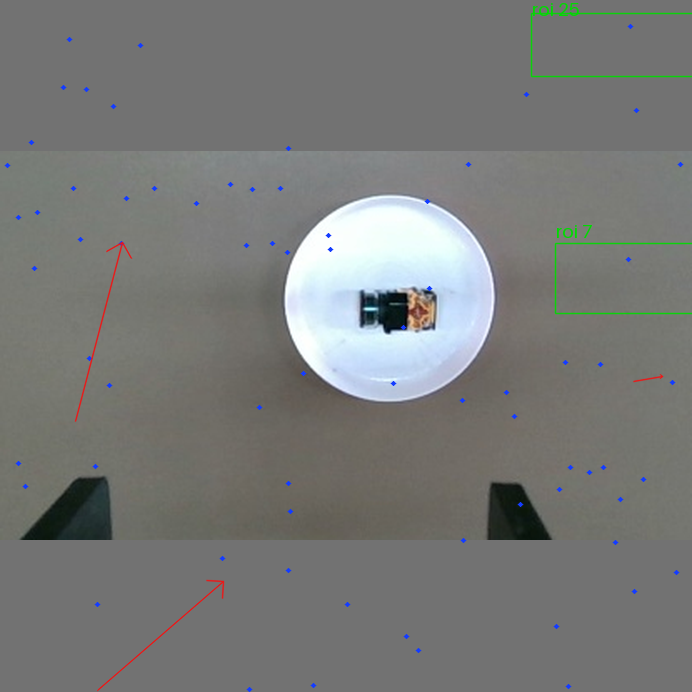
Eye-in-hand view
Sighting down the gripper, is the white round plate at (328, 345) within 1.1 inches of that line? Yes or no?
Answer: no
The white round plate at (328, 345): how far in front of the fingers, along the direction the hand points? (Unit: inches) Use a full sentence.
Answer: Looking down the gripper's axis, the fingertips are behind the white round plate at (328, 345) by 16.6 inches.
